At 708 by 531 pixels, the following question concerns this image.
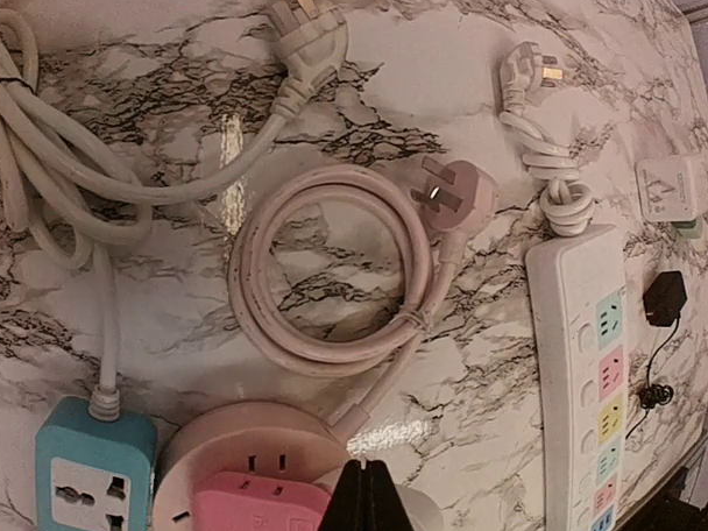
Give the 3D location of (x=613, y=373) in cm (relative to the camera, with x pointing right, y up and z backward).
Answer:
(18.5, -7.7, -23.2)

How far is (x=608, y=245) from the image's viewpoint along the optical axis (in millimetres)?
220

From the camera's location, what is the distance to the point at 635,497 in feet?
1.109

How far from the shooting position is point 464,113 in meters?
0.209

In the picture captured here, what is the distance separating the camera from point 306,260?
0.583 feet

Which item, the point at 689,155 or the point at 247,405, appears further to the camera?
the point at 689,155

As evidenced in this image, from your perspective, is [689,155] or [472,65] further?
[689,155]

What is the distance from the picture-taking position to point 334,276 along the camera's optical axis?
0.183m

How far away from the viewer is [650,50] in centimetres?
31.7

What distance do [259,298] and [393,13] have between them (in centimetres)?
17.0

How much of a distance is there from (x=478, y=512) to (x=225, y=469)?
0.188 meters

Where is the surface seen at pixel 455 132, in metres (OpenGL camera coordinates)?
(0.057, 0.075, -0.207)

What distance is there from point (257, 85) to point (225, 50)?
0.024 metres

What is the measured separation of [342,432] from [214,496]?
6.8cm

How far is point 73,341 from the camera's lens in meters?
0.138

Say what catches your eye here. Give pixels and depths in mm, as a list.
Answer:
- round pink socket (204, 448): 134 mm

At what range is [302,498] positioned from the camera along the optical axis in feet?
0.402

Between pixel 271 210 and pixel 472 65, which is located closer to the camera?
pixel 271 210
